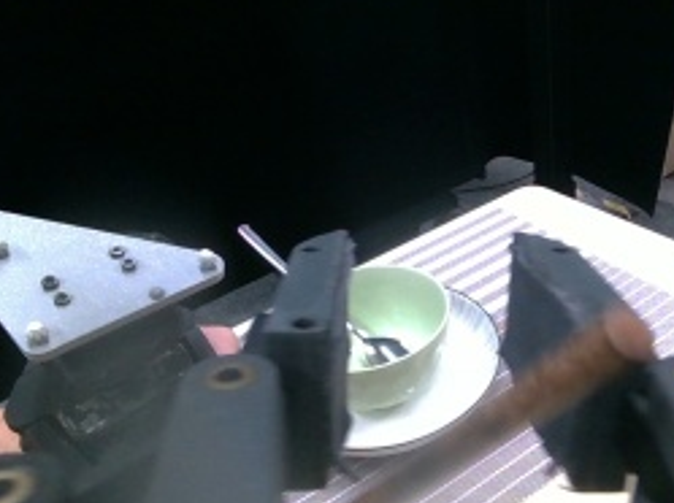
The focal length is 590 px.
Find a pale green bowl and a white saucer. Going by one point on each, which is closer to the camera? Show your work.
Pale green bowl: at (396, 298), depth ≈ 46.7 cm
White saucer: at (401, 428), depth ≈ 41.4 cm
Depths: 41.4 < 46.7
Closer to the camera: white saucer
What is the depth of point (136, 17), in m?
1.139
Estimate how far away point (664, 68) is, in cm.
131.0
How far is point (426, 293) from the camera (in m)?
0.447
